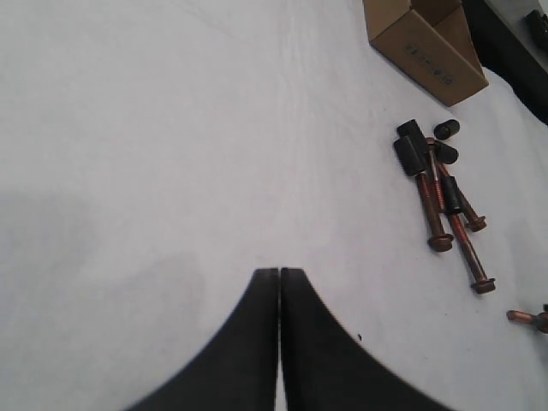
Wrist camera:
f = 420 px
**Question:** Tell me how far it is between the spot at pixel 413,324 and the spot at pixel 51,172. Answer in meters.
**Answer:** The distance is about 0.239 m.

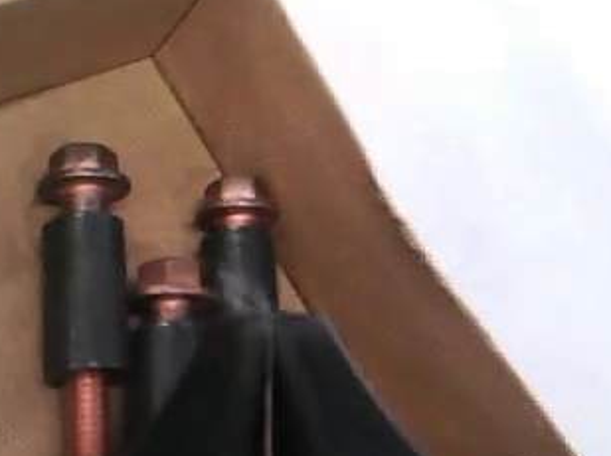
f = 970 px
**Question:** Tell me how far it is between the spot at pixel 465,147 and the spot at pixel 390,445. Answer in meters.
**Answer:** The distance is about 0.240 m.

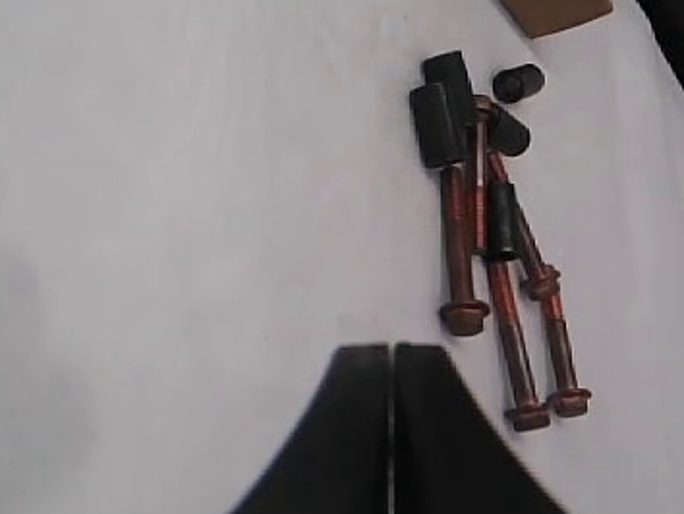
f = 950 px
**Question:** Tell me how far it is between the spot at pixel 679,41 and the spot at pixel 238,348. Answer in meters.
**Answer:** The distance is about 0.706 m.

